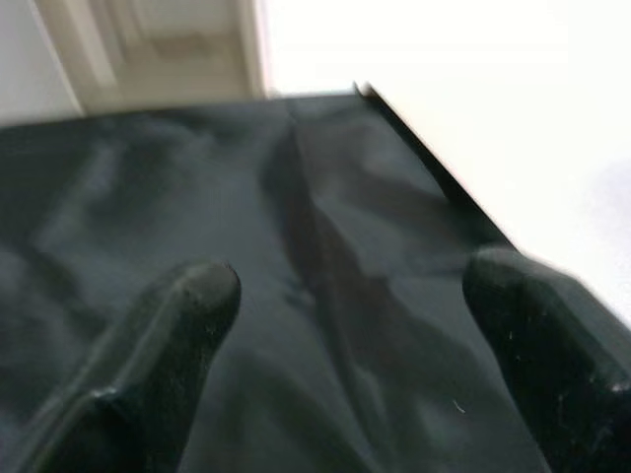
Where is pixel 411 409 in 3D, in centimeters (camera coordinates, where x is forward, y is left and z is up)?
(18.5, -4.4, -8.0)

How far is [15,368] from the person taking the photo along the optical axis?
207mm

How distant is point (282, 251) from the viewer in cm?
27.3

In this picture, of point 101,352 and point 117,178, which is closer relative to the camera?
point 101,352

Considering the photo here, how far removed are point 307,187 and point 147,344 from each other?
0.282m

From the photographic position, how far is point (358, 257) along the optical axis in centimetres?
26.8

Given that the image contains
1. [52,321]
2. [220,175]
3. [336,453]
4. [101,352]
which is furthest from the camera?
[220,175]

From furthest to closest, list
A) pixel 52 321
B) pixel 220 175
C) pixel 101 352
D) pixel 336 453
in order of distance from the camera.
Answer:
1. pixel 220 175
2. pixel 52 321
3. pixel 336 453
4. pixel 101 352

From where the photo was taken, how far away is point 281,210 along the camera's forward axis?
1.025 ft

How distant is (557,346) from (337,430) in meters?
0.134

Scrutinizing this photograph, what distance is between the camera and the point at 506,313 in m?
0.082

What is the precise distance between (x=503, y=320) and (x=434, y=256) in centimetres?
18.8

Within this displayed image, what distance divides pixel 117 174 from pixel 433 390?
12.67 inches

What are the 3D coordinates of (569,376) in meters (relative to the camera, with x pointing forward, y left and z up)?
(0.064, -0.040, -0.022)

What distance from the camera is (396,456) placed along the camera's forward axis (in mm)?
169

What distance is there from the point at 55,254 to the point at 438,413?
26.2 cm

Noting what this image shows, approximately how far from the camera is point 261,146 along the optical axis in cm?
40.0

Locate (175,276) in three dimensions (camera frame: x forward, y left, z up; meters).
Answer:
(0.079, 0.028, -0.008)

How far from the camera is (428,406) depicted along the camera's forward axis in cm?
18.6

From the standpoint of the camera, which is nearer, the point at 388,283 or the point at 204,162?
the point at 388,283

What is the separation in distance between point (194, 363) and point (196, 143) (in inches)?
14.62

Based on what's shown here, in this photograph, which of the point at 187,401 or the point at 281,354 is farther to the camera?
the point at 281,354

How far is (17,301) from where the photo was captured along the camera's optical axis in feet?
0.802
